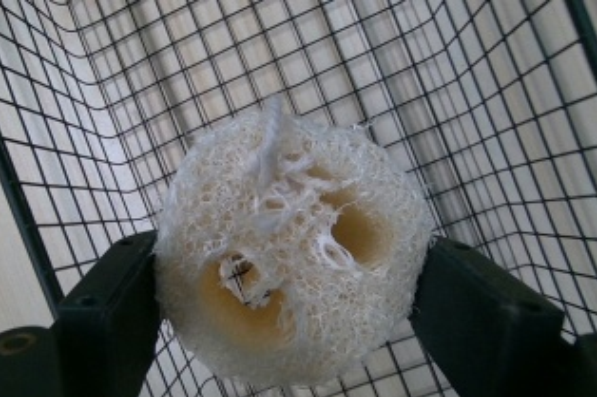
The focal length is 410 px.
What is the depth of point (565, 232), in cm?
16.5
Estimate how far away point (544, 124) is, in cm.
16.3
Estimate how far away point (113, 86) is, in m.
0.188
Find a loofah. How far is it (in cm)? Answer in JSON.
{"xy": [295, 221], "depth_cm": 7.5}
